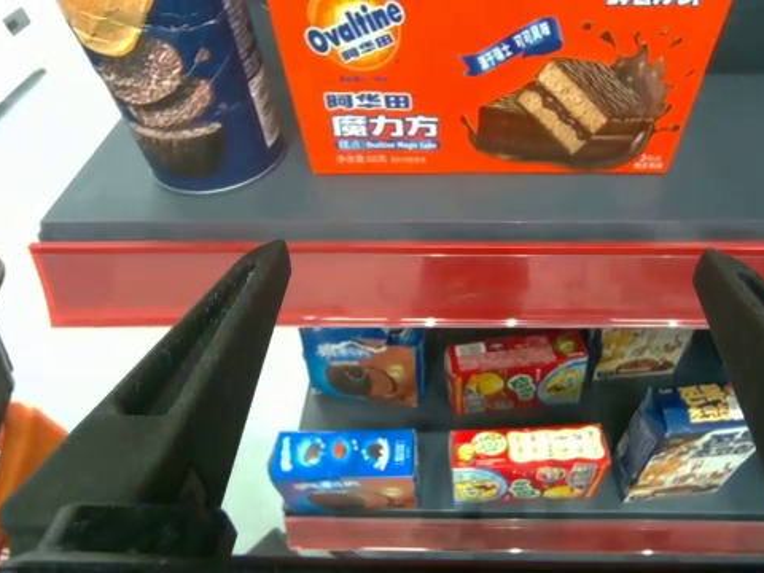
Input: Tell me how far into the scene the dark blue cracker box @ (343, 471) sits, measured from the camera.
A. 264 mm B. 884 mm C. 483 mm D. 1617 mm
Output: C
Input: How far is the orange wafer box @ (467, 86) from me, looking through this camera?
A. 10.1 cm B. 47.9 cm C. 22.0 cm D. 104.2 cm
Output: C
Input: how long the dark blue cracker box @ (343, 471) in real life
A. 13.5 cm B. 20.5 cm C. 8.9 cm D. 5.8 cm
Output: A
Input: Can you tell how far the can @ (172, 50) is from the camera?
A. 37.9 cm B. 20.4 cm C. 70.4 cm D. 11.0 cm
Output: B
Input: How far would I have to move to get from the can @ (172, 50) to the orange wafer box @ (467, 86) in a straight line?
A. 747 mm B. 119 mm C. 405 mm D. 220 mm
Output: B
